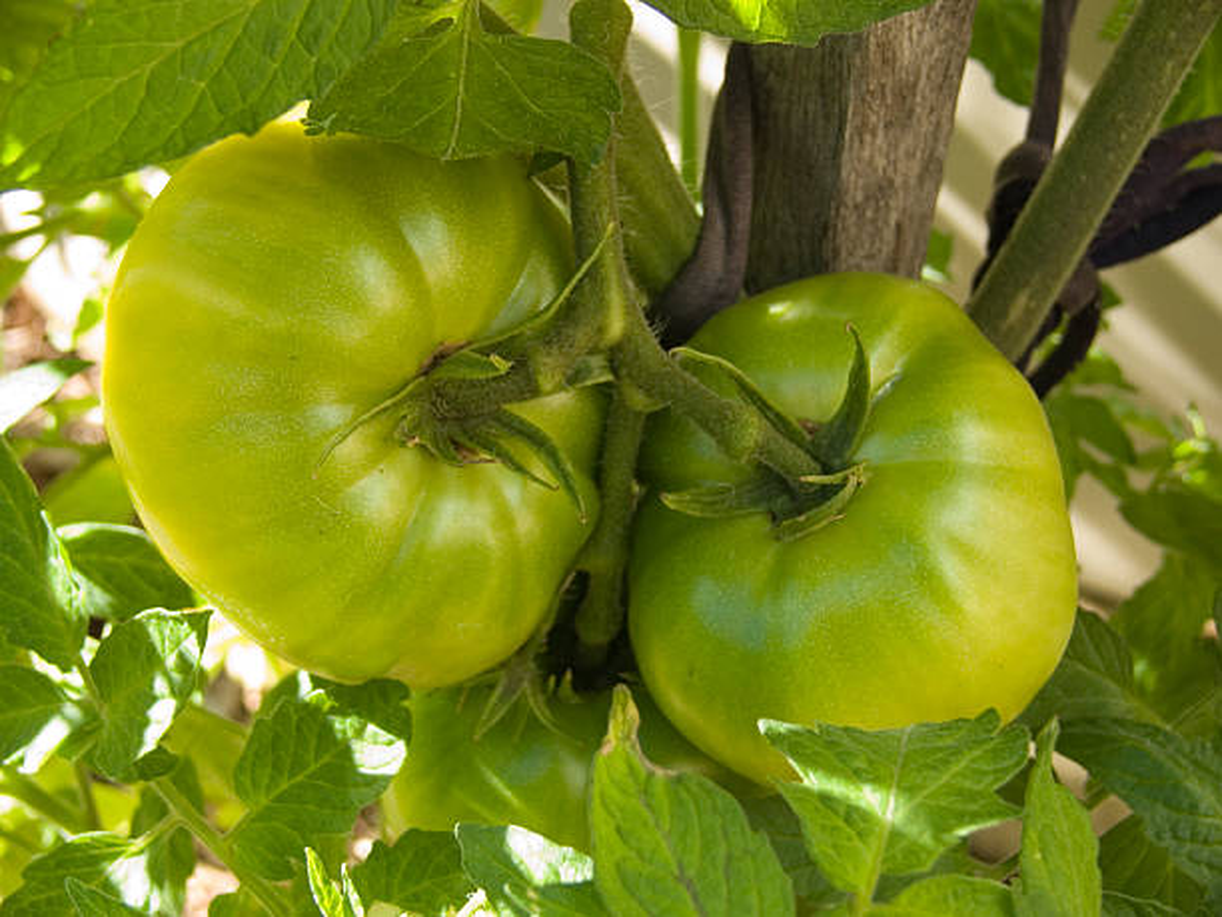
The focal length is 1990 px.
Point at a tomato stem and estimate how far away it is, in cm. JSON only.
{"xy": [610, 534], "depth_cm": 33.9}
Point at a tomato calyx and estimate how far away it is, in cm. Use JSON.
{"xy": [813, 438], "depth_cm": 33.7}
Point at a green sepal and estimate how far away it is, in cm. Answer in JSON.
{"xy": [845, 414], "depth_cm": 33.1}
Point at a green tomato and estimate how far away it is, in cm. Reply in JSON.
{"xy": [312, 356], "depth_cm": 30.7}
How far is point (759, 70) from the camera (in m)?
0.37
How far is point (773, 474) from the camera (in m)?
0.34
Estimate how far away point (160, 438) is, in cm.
30.3
